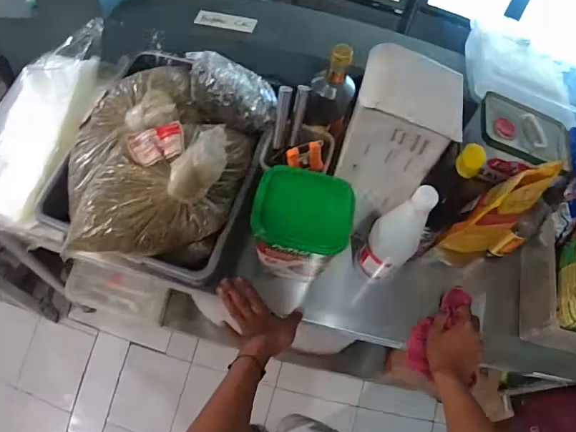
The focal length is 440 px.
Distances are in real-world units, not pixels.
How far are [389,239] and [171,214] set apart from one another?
1.002 feet

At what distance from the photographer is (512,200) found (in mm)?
562

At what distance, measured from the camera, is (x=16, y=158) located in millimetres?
675

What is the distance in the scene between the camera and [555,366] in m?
0.76

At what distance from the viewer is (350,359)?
4.474 feet

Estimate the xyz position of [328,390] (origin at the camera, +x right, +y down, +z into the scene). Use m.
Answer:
(0.146, 0.602, 1.437)

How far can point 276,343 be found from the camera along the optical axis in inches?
24.02

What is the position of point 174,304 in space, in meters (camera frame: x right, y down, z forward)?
(-0.386, 0.302, 1.445)

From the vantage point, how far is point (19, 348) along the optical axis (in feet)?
4.61

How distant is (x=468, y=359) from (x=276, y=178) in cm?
42.0

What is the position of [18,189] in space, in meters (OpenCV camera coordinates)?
(-0.462, -0.053, 0.657)

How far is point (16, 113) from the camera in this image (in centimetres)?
71.3

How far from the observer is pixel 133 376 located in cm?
141.2

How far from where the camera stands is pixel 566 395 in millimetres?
1071
